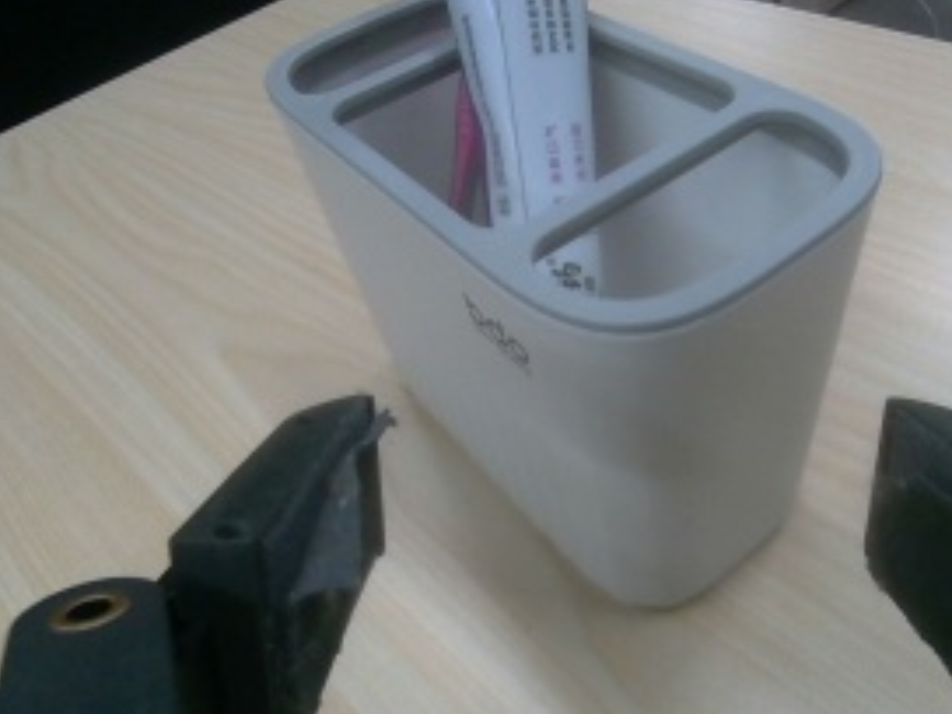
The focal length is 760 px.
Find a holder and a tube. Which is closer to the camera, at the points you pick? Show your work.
Holder: pixel (586, 323), depth ≈ 12.5 cm
Tube: pixel (526, 78), depth ≈ 18.1 cm
Depths: 12.5 < 18.1
Closer to the camera: holder
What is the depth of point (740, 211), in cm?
17.6
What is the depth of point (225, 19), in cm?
56.0
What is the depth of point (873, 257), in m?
0.290
